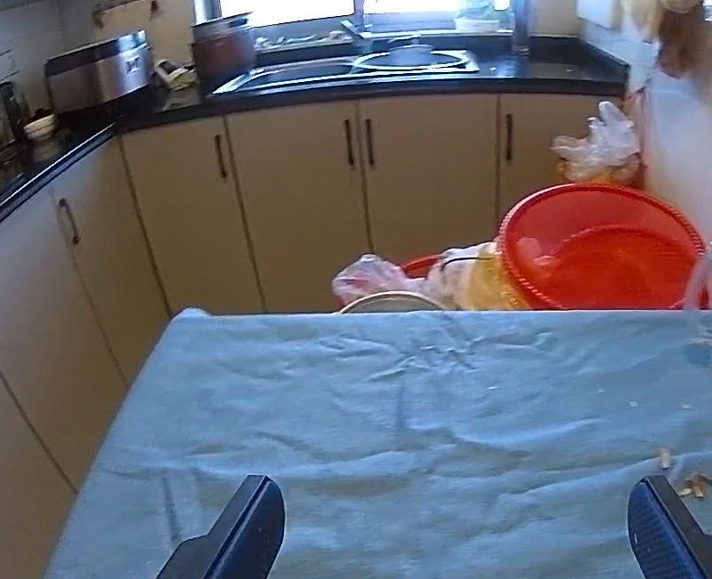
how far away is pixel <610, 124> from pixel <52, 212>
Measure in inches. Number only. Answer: 52.5
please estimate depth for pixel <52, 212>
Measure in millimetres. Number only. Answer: 1209
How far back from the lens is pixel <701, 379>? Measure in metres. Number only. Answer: 0.451
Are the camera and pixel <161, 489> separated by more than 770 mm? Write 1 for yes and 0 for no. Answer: 0
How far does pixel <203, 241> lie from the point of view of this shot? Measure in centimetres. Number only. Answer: 167.2
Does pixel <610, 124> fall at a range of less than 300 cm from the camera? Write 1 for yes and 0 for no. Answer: 1
